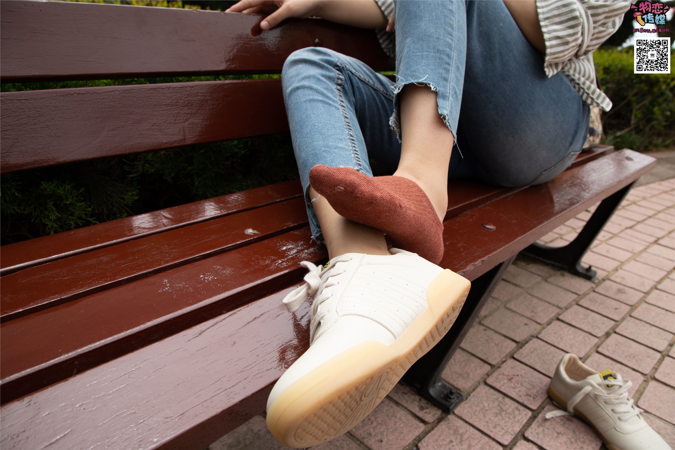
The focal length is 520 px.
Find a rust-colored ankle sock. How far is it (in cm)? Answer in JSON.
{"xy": [383, 207], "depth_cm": 69.5}
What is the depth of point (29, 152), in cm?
91.5
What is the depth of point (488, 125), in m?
1.040
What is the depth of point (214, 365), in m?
0.628
